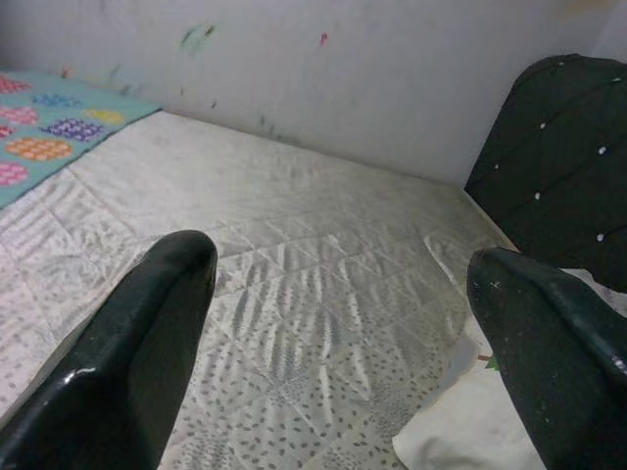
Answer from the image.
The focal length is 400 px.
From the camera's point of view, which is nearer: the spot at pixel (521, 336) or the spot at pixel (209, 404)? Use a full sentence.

Comparing the spot at pixel (521, 336) with the spot at pixel (209, 404), the nearer to the camera is the spot at pixel (521, 336).

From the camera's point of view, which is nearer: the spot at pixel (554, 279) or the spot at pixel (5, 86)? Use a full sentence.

Comparing the spot at pixel (554, 279) with the spot at pixel (5, 86), the nearer to the camera is the spot at pixel (554, 279).

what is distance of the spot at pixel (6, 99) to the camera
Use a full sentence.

In camera coordinates, the spot at pixel (6, 99) has a depth of 1086 millimetres.

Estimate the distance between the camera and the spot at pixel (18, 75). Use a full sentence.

The z-distance from the camera to the spot at pixel (18, 75) is 1249 millimetres.

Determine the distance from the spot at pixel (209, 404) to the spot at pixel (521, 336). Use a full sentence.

The spot at pixel (209, 404) and the spot at pixel (521, 336) are 476 millimetres apart.

